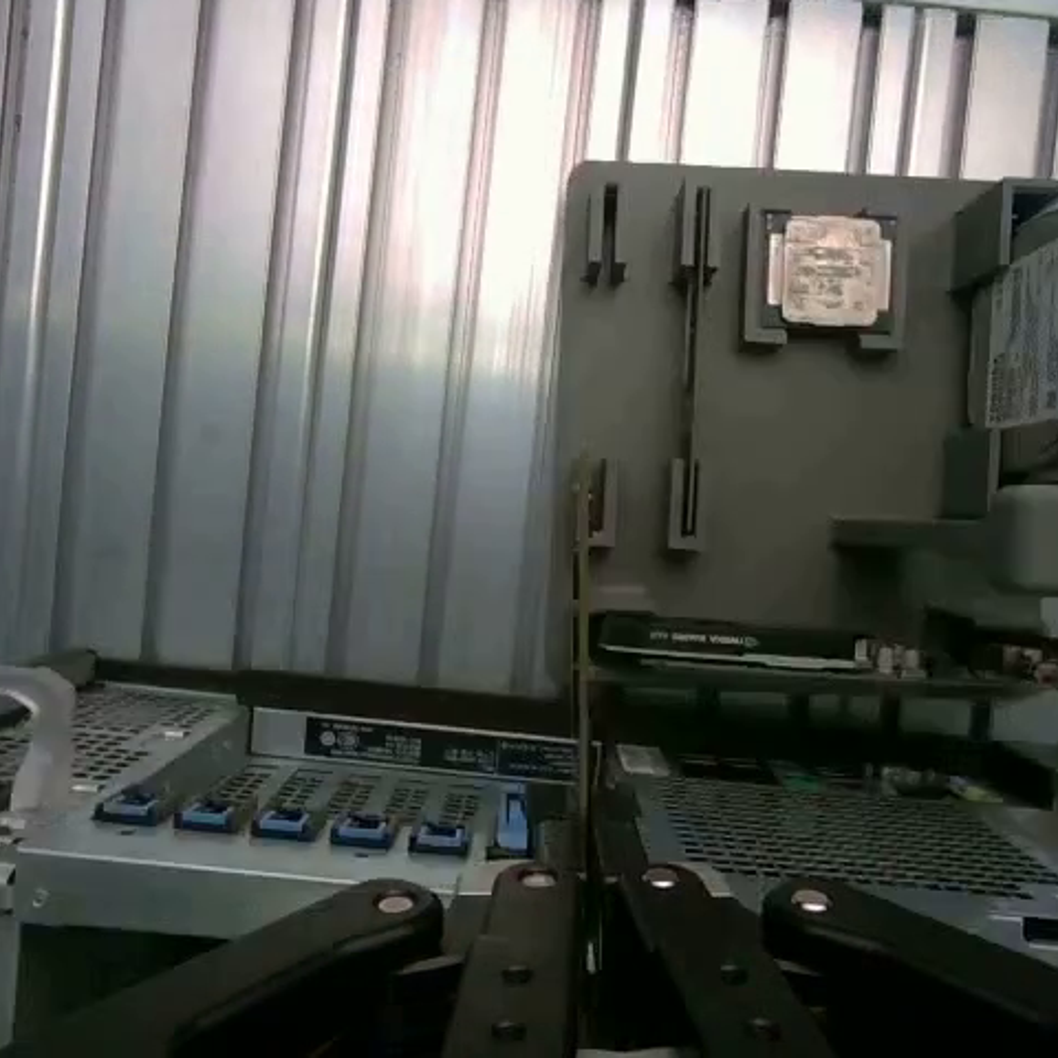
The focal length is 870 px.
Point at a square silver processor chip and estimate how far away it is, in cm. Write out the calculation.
Position in the image: (832, 263)
Opposite edges: (770, 272), (889, 272)
Size in the image = 889 − 770 = 119 px
True size ≈ 4.8 cm
Distance from the camera = focal length × true size ÷ size in the image = 870 × 4.8 ÷ 119 = 35.1 cm
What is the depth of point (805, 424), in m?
0.357
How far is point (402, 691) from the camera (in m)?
0.361
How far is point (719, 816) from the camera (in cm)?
28.1
